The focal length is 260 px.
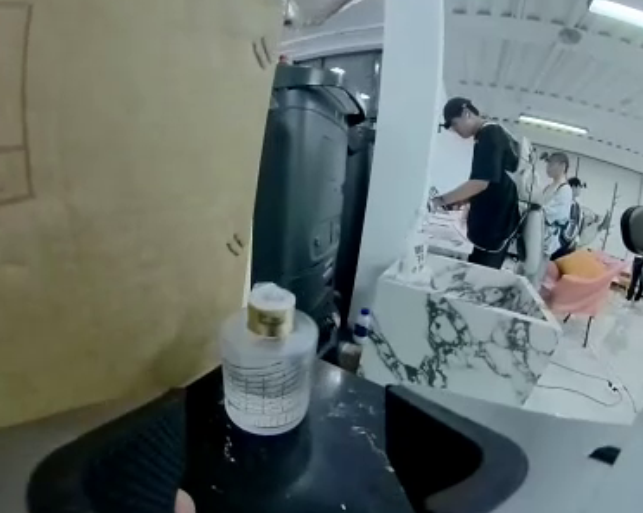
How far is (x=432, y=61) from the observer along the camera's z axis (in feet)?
2.971

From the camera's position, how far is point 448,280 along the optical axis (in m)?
0.963

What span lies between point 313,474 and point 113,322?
0.160 metres

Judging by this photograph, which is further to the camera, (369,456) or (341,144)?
(341,144)

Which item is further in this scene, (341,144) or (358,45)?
(358,45)

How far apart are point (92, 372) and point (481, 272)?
108.3cm

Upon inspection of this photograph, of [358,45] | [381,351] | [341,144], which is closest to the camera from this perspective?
[381,351]

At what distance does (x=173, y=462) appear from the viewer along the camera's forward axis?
6.0 cm

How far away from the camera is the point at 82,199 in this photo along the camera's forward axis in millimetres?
81

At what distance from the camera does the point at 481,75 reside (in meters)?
3.199

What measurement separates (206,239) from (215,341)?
0.099 meters

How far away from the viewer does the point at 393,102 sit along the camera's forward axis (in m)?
1.022

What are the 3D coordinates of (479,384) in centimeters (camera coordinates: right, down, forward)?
(40.1, 31.6, 56.9)

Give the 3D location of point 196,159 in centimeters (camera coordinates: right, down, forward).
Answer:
(-6.5, -5.1, 12.3)

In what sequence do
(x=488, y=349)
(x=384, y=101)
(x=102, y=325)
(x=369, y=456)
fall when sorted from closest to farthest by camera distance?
(x=102, y=325)
(x=369, y=456)
(x=488, y=349)
(x=384, y=101)

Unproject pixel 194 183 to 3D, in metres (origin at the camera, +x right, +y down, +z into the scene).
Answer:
(-0.068, -0.040, 0.128)

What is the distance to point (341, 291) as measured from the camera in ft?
4.540

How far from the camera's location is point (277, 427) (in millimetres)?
158

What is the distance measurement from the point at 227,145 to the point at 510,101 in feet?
18.572

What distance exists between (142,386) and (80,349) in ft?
0.207

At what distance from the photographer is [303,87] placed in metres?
0.609

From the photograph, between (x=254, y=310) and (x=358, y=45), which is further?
(x=358, y=45)

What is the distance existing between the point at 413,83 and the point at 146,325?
4.054ft
